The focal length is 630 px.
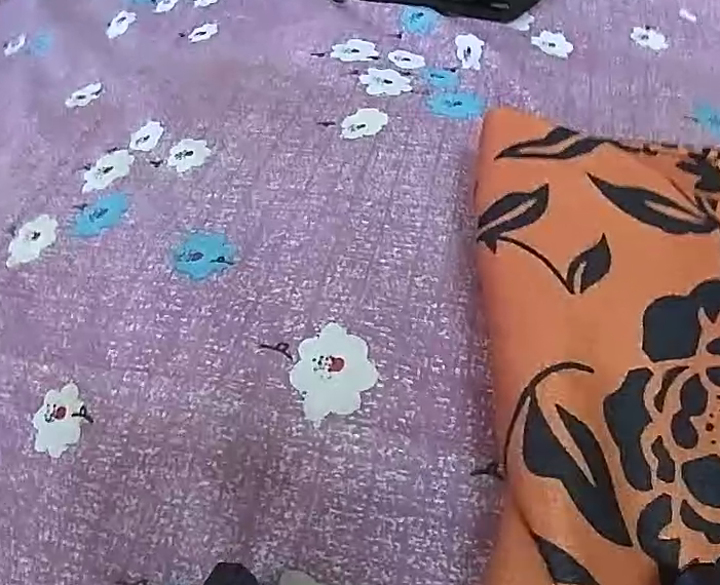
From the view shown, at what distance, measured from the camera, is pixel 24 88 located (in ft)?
0.984

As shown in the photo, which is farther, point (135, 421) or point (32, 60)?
point (32, 60)

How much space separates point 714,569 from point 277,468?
8.9 cm

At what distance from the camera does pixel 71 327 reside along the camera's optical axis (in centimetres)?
16.6

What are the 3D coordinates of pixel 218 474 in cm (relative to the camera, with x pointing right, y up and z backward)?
(-3.1, -3.7, -12.9)

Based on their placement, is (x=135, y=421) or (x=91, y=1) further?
(x=91, y=1)

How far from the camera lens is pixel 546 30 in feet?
0.955

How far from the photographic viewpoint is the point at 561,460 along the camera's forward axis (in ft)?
0.367

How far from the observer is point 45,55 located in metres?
0.329

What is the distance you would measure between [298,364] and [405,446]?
1.33 inches

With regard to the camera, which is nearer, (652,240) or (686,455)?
(686,455)

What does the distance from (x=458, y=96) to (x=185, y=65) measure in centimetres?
13.3

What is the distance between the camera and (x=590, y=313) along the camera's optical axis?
0.136 metres

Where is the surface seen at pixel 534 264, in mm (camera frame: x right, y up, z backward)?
(41, 7, -147)

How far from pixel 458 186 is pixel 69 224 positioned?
0.130 meters

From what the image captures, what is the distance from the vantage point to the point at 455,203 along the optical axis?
0.621ft

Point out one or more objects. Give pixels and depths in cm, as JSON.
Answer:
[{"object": "purple flowered bedsheet", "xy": [54, 315], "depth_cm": 17.0}]

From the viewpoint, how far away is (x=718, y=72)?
10.47 inches
